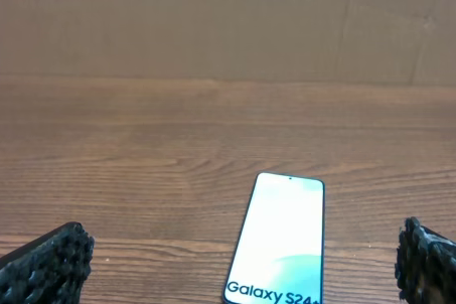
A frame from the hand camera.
Going by the picture from the wrist, should the gripper shift up or shift down to point at the phone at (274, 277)? Answer: down
Give me the range from the camera to the phone. Give it in mm. No need to be exact. Write numbers in words. Answer: two hundred fifty-eight millimetres
Right or left: which way to slide the gripper toward the phone? Answer: right
